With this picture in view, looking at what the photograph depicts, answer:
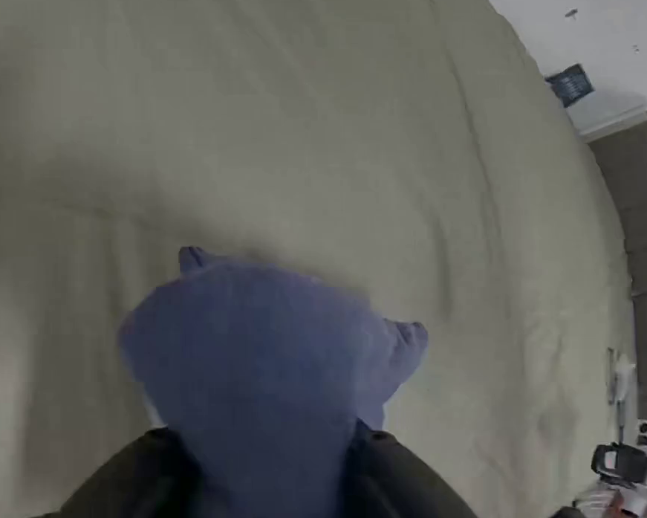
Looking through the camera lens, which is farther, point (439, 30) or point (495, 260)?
point (439, 30)

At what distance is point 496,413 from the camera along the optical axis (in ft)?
1.36

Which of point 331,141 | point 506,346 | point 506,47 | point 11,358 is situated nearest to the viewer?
point 11,358

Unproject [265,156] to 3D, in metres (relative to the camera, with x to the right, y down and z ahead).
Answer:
(-0.035, -0.063, 0.253)

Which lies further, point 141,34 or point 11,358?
point 141,34

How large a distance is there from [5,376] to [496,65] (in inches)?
33.19

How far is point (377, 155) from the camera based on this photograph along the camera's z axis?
337 mm

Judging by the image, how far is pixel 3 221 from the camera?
0.14 m

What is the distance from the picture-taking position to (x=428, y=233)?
36.8 centimetres

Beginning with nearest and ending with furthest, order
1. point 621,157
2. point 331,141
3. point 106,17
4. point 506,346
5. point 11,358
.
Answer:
point 11,358 → point 106,17 → point 331,141 → point 506,346 → point 621,157

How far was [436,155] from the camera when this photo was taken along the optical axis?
0.41 meters

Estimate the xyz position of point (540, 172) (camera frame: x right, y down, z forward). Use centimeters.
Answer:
(40.4, -15.5, 70.9)

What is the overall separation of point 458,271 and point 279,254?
0.703ft

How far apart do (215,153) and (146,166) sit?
4.4 cm

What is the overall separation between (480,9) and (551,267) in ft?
1.93

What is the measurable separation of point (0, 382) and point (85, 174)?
10.2 cm

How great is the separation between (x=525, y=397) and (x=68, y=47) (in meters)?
0.57

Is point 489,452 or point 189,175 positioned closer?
point 189,175

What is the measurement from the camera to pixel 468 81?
0.55 metres

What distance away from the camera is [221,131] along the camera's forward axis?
234mm

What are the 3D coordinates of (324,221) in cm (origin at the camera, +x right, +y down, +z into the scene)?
(0.1, -2.5, 27.8)

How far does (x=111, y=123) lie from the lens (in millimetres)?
186

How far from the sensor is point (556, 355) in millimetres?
588
